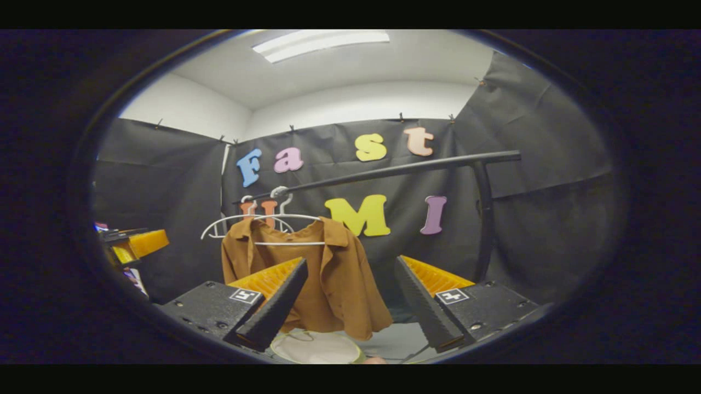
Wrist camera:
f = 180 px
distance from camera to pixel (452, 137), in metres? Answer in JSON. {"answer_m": 1.388}
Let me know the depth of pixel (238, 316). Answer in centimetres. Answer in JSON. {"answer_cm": 5.8}
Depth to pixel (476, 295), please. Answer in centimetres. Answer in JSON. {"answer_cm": 6.9}
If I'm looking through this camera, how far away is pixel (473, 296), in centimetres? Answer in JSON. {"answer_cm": 6.9}
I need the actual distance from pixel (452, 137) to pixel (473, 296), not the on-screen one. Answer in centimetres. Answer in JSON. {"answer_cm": 186.9}
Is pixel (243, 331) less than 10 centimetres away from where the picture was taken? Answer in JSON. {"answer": true}
